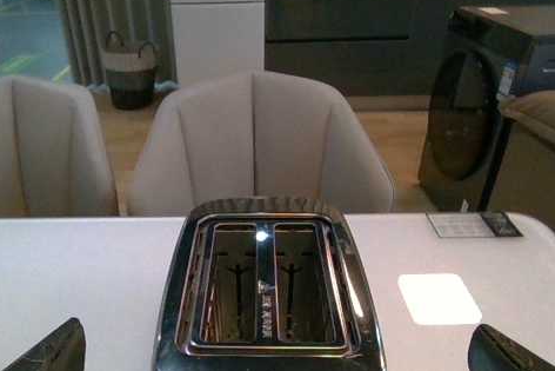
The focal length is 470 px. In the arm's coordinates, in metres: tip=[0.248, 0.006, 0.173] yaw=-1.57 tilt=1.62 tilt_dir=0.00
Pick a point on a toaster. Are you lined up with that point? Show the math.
Toaster: at (267, 350)
Where the gripper would land if lowered straight down: below the image
Error right in the image ~ 0.007 m
Error up in the image ~ 0.147 m
Image right, in the arm's axes = (cos(yaw), sin(yaw)) = (cos(-1.57), sin(-1.57)) = (0.001, -1.000)
Image up, in the arm's axes = (-sin(yaw), cos(yaw)) = (1.000, 0.001)
Move = error right * image right + error up * image up = 0.007 * (0.001, -1.000) + 0.147 * (1.000, 0.001) = (0.147, -0.007) m
Goal = tip + move = (0.248, 0.006) + (0.147, -0.007) = (0.395, -0.001) m
Distance to move = sqrt(0.147**2 + (-0.007)**2) = 0.147 m
Lined up (within 0.02 m)? 0.147 >= 0.02, so no
